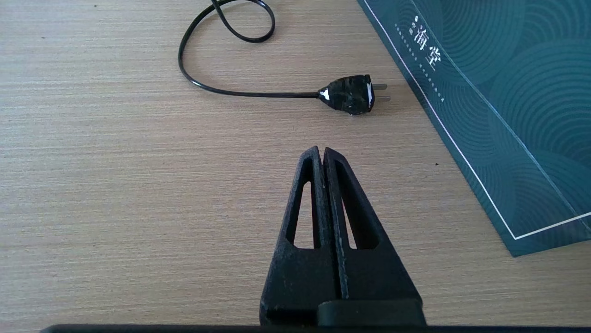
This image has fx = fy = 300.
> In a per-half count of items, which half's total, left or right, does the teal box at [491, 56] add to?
Right
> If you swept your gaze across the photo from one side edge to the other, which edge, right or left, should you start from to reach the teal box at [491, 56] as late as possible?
Left
